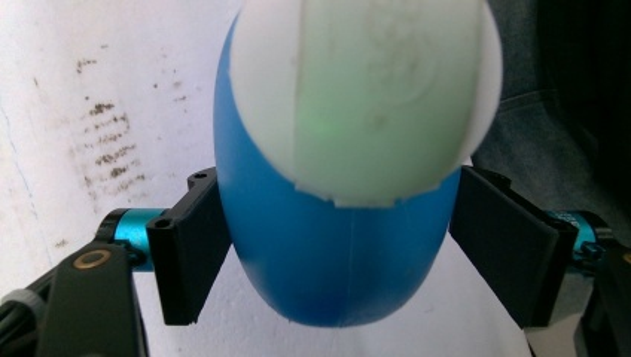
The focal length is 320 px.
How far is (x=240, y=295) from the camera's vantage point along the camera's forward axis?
0.728 ft

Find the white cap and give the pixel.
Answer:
(357, 97)

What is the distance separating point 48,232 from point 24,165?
49mm

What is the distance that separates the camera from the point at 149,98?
0.736 feet

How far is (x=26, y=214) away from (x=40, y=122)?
64 mm

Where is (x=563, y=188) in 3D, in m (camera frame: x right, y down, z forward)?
(0.231, 0.009, 0.299)

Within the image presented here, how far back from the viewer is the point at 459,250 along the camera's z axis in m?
0.230

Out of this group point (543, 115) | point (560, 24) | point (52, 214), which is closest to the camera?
point (52, 214)

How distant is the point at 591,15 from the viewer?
0.831 ft

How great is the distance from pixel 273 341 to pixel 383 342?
76mm

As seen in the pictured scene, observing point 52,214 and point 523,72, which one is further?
point 523,72

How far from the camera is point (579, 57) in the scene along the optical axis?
0.868ft

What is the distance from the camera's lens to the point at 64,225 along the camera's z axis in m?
0.219

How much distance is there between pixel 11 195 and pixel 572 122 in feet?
1.469

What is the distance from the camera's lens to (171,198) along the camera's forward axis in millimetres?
222

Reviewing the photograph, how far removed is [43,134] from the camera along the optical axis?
0.723 feet

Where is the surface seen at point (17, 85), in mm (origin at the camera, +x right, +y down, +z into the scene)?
(-205, -64, 221)

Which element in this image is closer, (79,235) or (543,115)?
(79,235)
